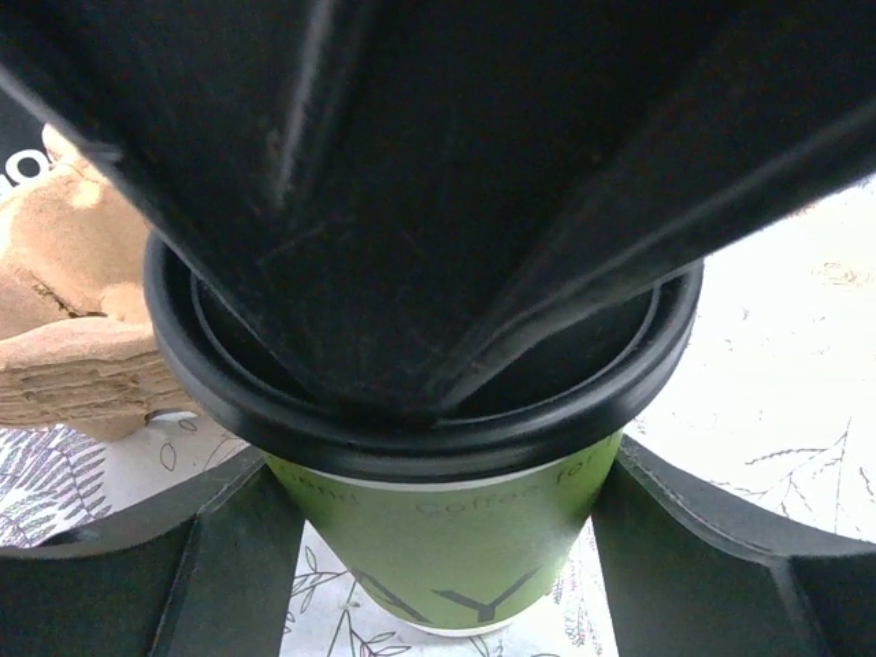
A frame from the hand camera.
A tool is carried from the chunky round black plastic lid straight over to the takeout coffee cup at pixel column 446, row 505. Does it head right or left in the picture?
Left.
If a radar at the camera scanned the scene, which of the chunky round black plastic lid or the brown pulp cup carrier would give the shorter echo delay?
The chunky round black plastic lid.
To list the takeout coffee cup ahead of the chunky round black plastic lid when naming things across the image from one edge to the other, which edge, right or left, do you begin at?
Left.
Would a leftward sideways sweep of the gripper, in the camera's view, be the direction that could clip the brown pulp cup carrier?
Yes.
To protect a centred gripper from the brown pulp cup carrier, on which side should a bumper pad go, right or left?
Left.
Calling sorted(objects, key=lambda o: o.y) on pixel coordinates with y pointing down, which is first, the chunky round black plastic lid or the takeout coffee cup?
The chunky round black plastic lid.
